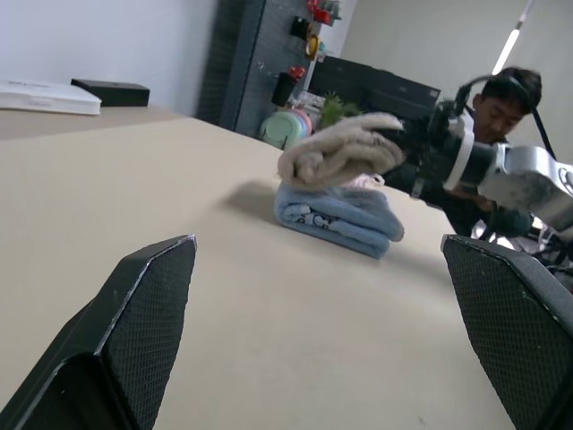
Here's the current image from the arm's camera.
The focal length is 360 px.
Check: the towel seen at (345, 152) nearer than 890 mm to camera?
Yes.
